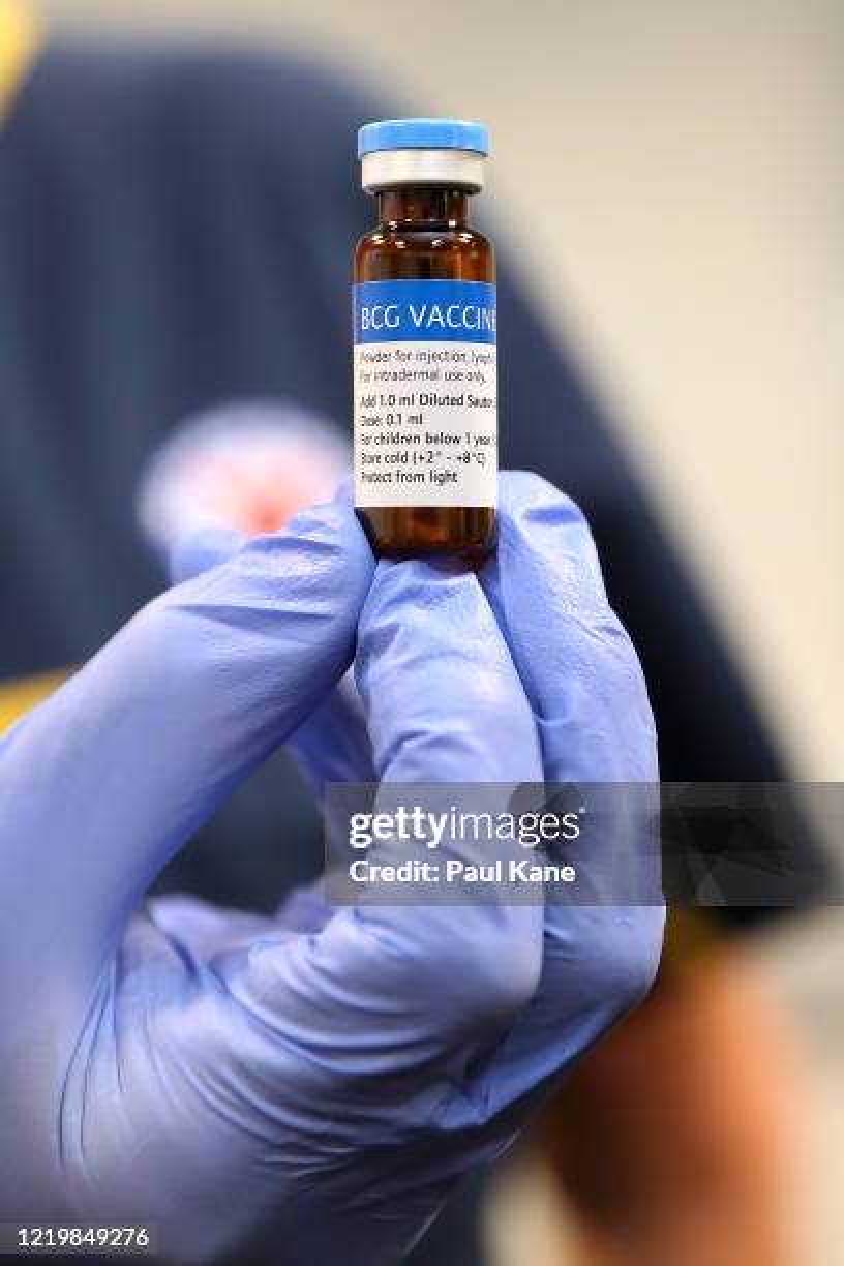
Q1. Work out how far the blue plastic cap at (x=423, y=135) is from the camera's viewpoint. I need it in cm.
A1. 26.5 cm

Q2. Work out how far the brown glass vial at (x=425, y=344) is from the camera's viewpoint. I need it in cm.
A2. 26.7 cm

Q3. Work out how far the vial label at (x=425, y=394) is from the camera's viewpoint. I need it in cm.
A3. 26.8 cm

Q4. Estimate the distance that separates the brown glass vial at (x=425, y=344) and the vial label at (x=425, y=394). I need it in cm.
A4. 0.6 cm

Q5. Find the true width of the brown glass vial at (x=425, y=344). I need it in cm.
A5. 1.5 cm

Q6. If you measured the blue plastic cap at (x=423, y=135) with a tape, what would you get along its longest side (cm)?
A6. 1.4 cm

